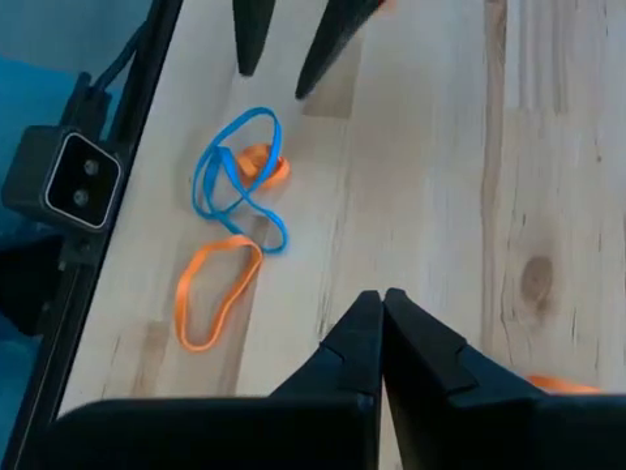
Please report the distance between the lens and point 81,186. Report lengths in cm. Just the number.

23.6

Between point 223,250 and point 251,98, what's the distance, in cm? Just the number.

10.2

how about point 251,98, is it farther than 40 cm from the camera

no

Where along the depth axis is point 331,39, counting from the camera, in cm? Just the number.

20.2

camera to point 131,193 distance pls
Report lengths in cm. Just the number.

27.1

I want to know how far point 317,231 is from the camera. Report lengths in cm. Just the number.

24.8

